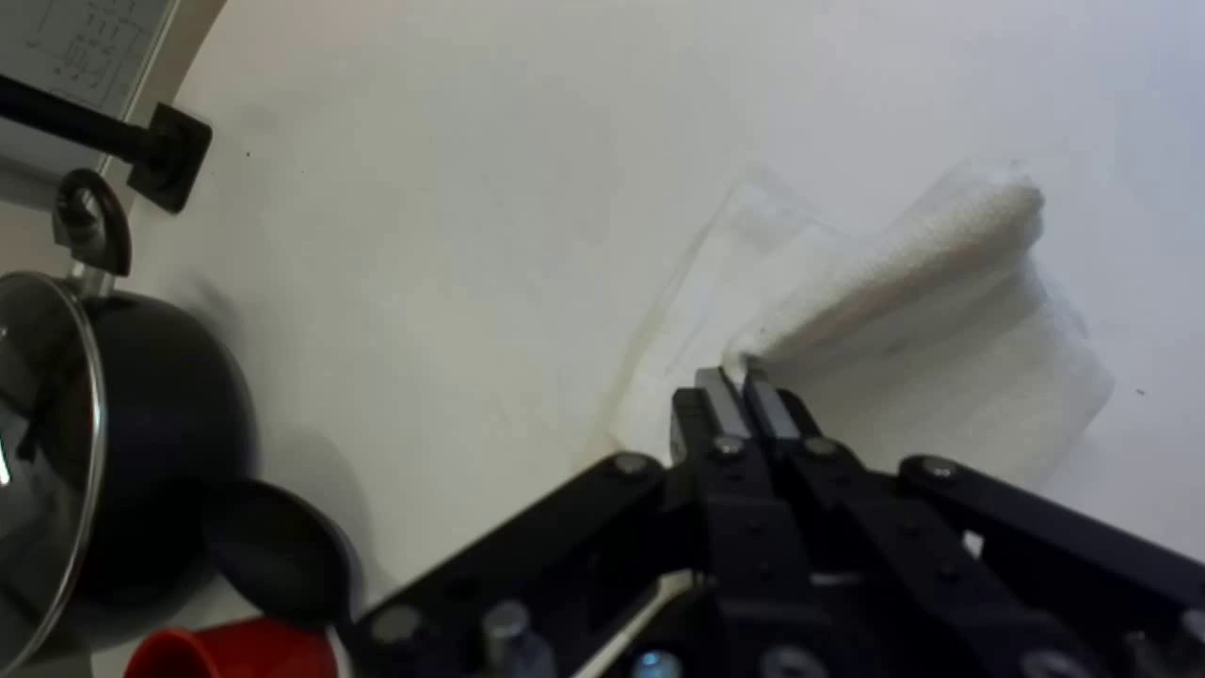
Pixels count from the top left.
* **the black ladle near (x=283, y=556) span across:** 2.6 inches
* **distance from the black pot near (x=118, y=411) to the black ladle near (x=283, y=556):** 4.8 inches
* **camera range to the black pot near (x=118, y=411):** 15.2 inches
